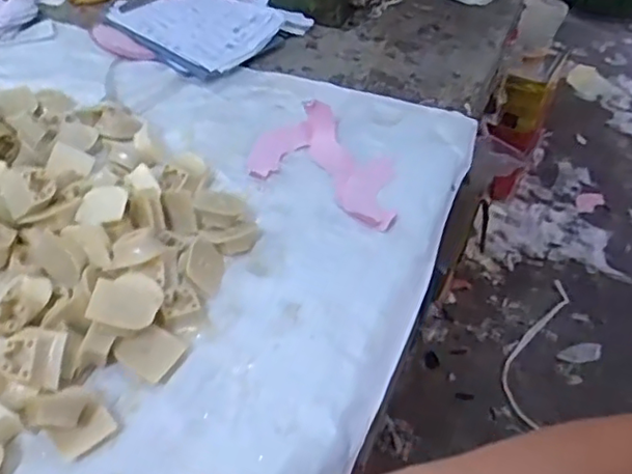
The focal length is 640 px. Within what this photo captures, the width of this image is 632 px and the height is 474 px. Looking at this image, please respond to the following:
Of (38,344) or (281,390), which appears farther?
(281,390)

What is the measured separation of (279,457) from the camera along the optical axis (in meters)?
0.465

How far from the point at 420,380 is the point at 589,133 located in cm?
106.2

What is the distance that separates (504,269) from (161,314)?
116.9 cm

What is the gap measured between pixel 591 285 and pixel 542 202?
0.876 ft

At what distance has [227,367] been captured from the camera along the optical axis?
1.692 ft

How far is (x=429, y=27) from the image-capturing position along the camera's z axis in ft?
3.027

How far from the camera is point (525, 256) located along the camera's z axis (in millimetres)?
1574

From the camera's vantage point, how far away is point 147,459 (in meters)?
0.454

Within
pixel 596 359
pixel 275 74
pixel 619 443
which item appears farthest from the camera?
pixel 596 359

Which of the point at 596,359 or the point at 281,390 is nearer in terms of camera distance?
the point at 281,390

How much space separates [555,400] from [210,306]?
974 mm

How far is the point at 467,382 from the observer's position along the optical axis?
1.324 meters

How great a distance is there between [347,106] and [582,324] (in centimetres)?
94.1

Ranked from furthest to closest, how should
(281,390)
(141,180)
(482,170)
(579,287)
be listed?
1. (579,287)
2. (482,170)
3. (141,180)
4. (281,390)

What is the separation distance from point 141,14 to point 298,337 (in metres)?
0.555

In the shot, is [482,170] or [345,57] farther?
[482,170]

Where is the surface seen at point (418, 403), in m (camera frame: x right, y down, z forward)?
(0.200, 0.327, 1.275)

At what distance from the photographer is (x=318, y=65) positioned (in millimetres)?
832

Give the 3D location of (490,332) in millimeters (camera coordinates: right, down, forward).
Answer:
(375, 206, 1410)

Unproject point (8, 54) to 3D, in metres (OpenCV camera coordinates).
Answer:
(-0.400, -0.238, 0.812)

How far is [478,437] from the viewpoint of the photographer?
4.068 feet

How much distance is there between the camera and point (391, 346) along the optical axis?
0.543 metres
